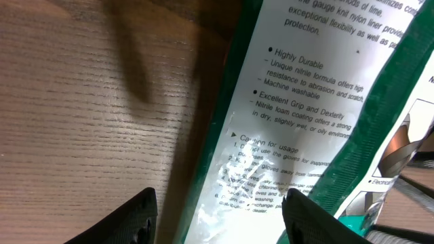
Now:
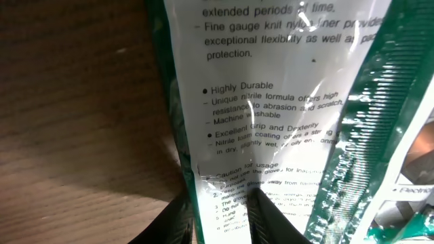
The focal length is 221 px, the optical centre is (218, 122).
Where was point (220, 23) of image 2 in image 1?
out of view
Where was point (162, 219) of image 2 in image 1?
on the gripper
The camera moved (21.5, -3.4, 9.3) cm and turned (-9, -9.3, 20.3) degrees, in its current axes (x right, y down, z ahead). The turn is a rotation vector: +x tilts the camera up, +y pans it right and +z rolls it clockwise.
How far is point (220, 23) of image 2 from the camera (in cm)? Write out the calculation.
Same point in image 1: out of view, so can't triangulate
Estimated depth: about 5.8 cm
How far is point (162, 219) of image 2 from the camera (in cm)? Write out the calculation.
Same point in image 1: it moves with the camera, so can't triangulate
Estimated depth: about 6.7 cm
